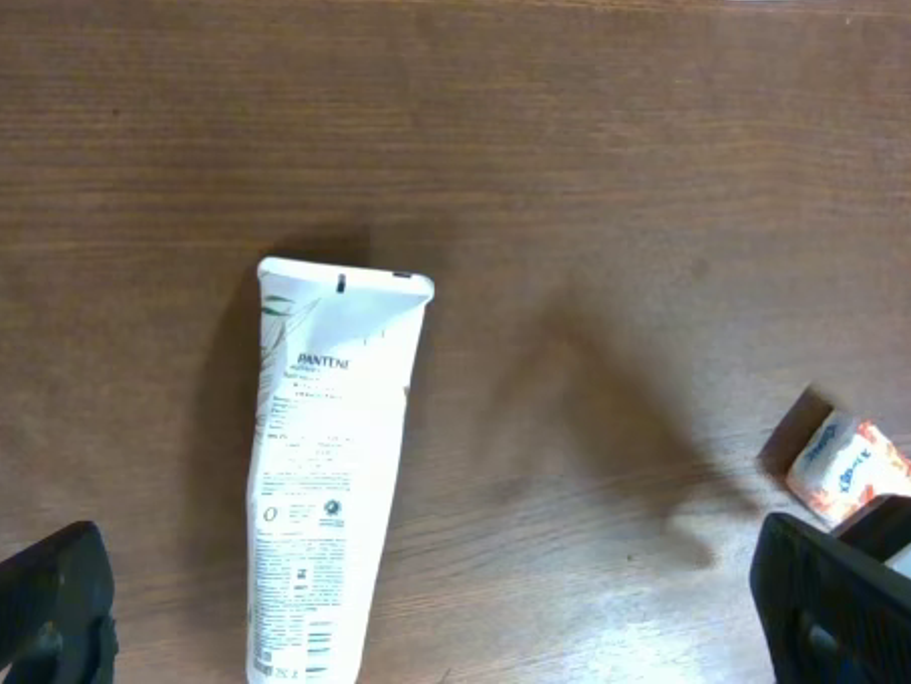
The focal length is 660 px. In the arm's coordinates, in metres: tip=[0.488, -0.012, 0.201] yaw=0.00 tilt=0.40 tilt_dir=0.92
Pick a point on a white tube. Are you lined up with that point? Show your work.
White tube: at (342, 312)
Spot straight below the gripper: (323, 347)
Gap right in the image ≈ 0.008 m
Gap up in the image ≈ 0.013 m
Image right, in the arm's axes = (cos(yaw), sin(yaw)) = (cos(0.00), sin(0.00)) = (1.000, 0.000)
Image up, in the arm's axes = (-sin(yaw), cos(yaw)) = (0.000, 1.000)
Move = gap right × image right + gap up × image up = 0.008 × (1.000, 0.000) + 0.013 × (0.000, 1.000) = (0.008, 0.013) m
Goal = tip + move = (0.488, -0.012) + (0.008, 0.013) = (0.496, 0.001) m
Length of the move = √(0.008² + 0.013²) = 0.015 m
Lined up (within 0.02 m)? 0.015 < 0.02, so yes
